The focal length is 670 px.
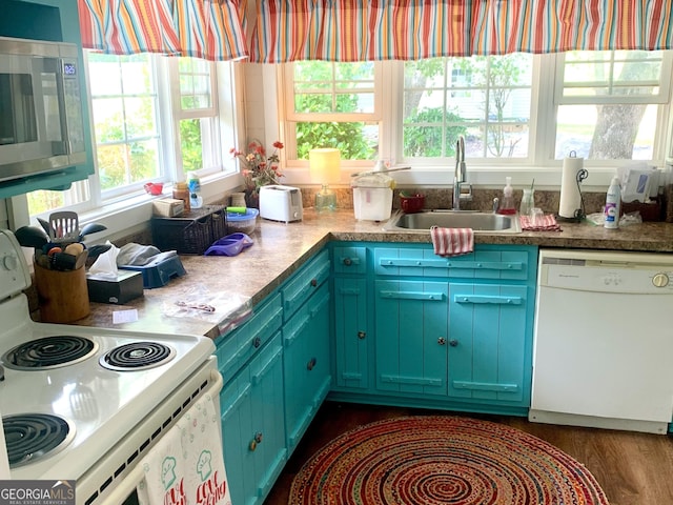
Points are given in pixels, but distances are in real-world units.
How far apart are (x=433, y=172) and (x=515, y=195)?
438mm

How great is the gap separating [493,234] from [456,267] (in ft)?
0.74

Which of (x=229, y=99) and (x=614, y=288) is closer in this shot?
(x=614, y=288)

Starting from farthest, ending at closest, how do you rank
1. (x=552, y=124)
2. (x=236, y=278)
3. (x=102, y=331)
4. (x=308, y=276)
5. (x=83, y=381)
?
(x=552, y=124) → (x=308, y=276) → (x=236, y=278) → (x=102, y=331) → (x=83, y=381)

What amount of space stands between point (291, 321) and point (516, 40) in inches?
67.9

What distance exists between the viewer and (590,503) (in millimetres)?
2600

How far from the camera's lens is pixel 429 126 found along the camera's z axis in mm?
3637

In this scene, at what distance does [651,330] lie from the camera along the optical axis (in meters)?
2.91

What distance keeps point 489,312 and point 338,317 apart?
0.72m

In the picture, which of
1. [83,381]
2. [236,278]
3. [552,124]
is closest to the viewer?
[83,381]

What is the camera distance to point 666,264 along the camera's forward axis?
2824mm

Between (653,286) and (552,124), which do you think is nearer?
(653,286)

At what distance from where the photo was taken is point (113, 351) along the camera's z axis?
1.71m

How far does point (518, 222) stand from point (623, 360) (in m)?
0.78

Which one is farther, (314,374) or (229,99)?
(229,99)

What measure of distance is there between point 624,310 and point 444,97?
1439 mm

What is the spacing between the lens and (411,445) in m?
3.01

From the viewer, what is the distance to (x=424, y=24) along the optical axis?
3.27 m

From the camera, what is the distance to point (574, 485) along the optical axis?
8.91 ft

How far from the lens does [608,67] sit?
11.1ft

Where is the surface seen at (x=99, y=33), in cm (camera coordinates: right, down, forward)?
(-80, -74, 228)

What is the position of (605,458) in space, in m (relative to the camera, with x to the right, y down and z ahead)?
(1.16, 0.89, 2.90)

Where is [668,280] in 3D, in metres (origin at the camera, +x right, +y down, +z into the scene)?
(1.40, 0.12, 2.84)
